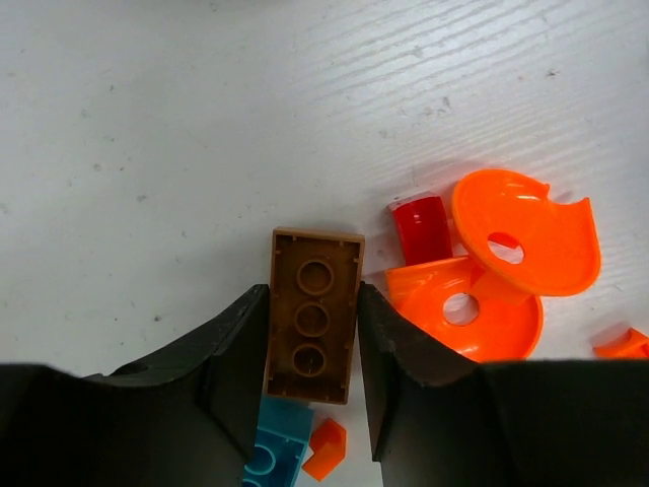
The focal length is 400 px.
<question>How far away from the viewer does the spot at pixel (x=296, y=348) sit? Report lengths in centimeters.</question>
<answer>14.2 cm</answer>
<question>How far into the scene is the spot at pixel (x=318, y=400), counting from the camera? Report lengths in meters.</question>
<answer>0.144 m</answer>
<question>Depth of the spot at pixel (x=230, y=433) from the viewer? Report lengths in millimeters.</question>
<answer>89 mm</answer>
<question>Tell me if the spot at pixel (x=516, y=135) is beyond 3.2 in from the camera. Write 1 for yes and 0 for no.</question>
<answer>1</answer>
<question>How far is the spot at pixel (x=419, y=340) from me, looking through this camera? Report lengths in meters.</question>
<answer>0.089 m</answer>
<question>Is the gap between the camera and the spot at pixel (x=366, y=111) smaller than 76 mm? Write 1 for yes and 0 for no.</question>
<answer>0</answer>
